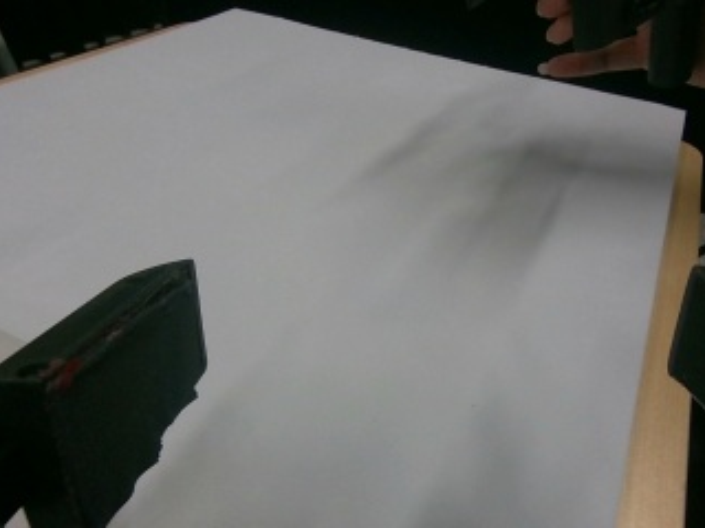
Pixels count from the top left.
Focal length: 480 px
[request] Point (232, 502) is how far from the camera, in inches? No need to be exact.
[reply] 6
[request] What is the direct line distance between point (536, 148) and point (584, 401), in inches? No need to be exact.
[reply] 9
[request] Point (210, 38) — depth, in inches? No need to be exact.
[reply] 20
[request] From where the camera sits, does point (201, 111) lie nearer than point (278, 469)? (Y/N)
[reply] N
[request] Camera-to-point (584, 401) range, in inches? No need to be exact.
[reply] 7
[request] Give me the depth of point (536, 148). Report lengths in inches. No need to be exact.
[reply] 14
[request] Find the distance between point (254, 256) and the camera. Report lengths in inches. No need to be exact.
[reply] 10
